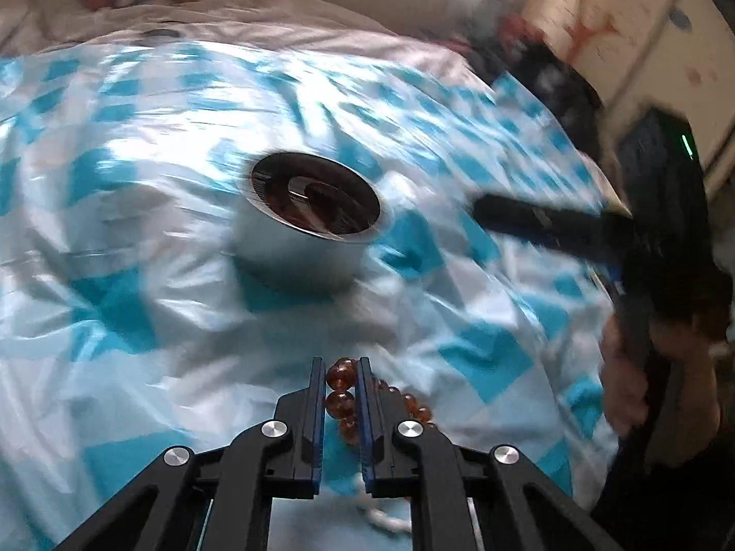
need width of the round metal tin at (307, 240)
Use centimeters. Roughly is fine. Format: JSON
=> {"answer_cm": 7}
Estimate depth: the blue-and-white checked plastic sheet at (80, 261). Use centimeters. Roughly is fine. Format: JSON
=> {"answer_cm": 14}
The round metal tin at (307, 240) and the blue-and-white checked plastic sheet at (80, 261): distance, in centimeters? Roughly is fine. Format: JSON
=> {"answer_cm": 14}
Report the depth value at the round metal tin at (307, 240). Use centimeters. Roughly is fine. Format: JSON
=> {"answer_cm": 16}
